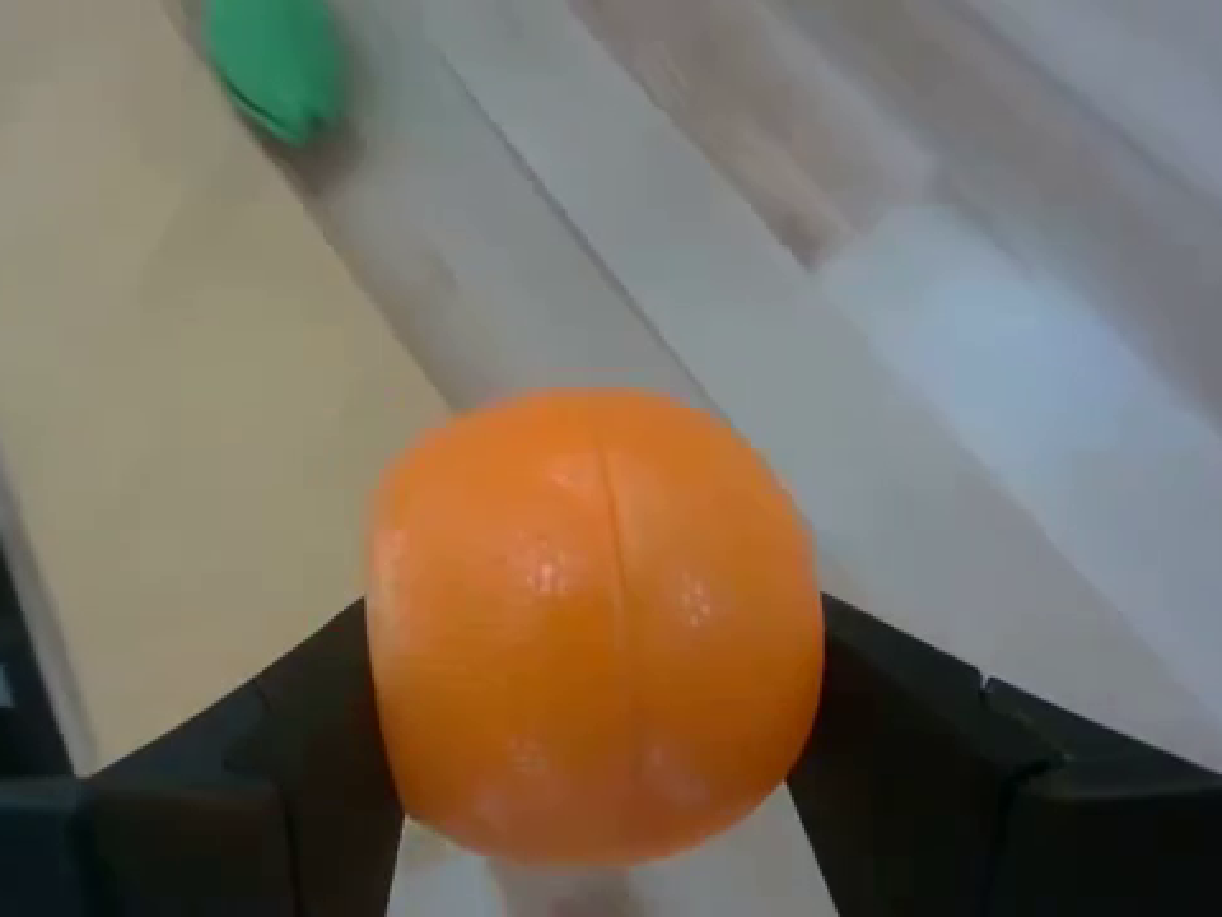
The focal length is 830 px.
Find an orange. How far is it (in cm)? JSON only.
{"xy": [596, 625], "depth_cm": 7.2}
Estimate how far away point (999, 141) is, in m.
0.224
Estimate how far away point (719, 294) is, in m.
0.248
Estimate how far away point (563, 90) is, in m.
0.283
